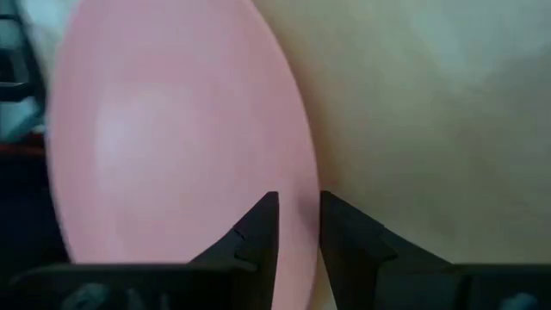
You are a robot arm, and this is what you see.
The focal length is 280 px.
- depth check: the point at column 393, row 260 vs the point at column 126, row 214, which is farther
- The point at column 126, row 214.
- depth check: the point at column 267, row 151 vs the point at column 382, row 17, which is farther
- The point at column 267, row 151.
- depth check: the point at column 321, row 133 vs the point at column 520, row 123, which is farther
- The point at column 321, row 133.
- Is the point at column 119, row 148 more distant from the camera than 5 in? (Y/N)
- Y.
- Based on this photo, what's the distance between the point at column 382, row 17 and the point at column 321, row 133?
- 2 in.
